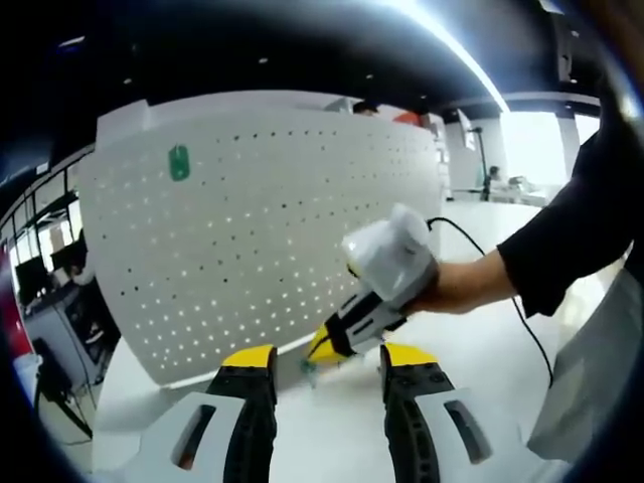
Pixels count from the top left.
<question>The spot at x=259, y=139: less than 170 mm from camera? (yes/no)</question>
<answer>no</answer>
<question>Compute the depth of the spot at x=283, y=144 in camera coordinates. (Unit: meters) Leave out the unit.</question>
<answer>0.270</answer>
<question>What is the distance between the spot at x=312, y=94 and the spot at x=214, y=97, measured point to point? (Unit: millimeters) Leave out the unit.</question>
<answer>1417</answer>
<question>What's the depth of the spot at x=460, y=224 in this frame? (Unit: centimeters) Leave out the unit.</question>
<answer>88.7</answer>
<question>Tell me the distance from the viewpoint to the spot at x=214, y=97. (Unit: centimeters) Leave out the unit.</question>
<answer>195.7</answer>
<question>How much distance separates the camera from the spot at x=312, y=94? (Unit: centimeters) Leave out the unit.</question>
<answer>259.8</answer>
